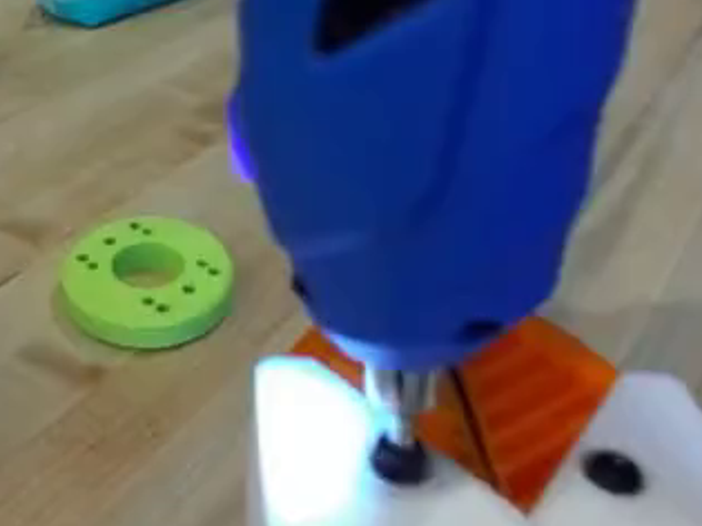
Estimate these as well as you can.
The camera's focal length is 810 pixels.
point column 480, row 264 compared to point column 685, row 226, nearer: point column 480, row 264
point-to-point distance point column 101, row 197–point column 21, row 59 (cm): 20.8
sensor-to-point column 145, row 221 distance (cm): 43.4
